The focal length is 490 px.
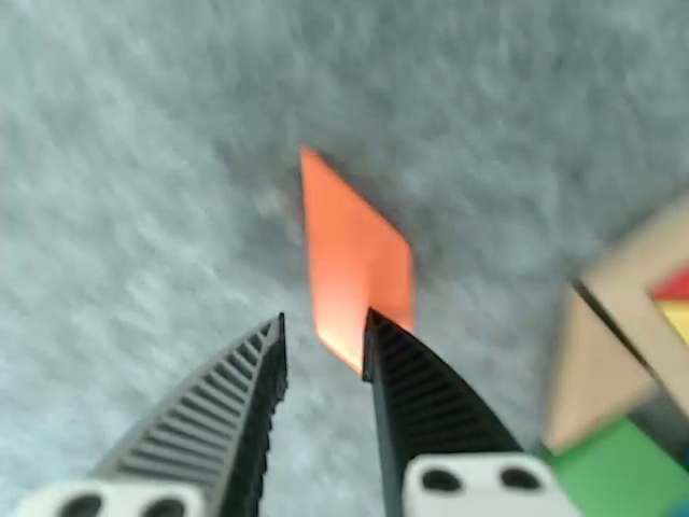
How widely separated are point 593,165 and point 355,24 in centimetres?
6.5

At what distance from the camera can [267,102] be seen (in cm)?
11.4

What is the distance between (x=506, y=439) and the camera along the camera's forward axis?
8.4cm

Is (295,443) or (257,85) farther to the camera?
(295,443)

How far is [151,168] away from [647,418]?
0.153 meters

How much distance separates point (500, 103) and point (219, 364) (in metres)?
0.085

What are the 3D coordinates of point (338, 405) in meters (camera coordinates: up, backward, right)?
(-0.045, -0.146, 0.002)

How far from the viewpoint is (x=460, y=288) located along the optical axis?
5.14 inches

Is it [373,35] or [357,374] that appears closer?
[373,35]

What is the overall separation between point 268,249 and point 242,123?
32 mm

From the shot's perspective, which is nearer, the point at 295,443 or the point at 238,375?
the point at 238,375

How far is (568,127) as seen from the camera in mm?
115

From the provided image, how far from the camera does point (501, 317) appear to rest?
0.134 m

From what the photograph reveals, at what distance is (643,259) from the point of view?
0.119m

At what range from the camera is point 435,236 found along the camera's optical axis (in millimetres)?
125

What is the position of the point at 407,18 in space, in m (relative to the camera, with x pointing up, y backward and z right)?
(0.051, -0.107, 0.016)

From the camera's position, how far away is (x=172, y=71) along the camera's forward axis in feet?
0.365

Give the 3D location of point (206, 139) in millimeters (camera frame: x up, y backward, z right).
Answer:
(27, -117, -30)

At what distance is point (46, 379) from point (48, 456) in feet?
0.093

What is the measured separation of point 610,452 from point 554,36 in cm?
11.0

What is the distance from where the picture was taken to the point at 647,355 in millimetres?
127
